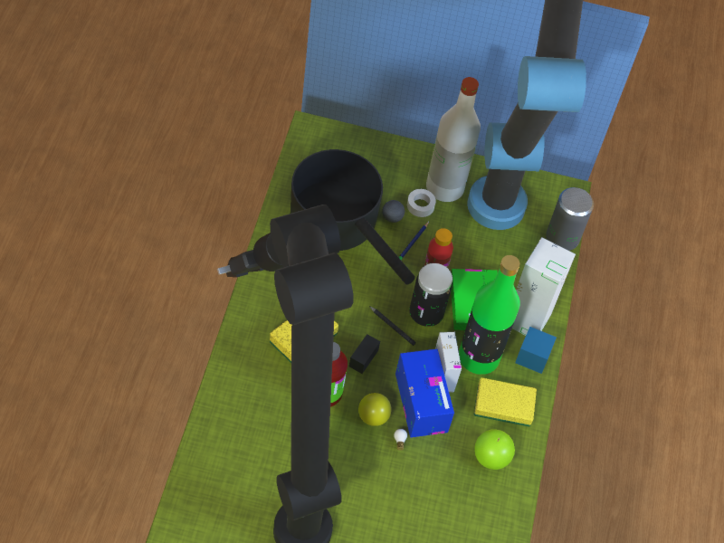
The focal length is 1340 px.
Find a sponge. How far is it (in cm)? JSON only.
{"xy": [505, 402], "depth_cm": 234.4}
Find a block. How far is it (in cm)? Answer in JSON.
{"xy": [364, 354], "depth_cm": 236.2}
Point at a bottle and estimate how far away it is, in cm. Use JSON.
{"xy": [440, 248], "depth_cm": 242.9}
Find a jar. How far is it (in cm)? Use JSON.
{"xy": [431, 294], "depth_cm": 235.8}
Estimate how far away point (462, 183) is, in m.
2.575
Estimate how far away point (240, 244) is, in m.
3.574
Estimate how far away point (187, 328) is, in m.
3.415
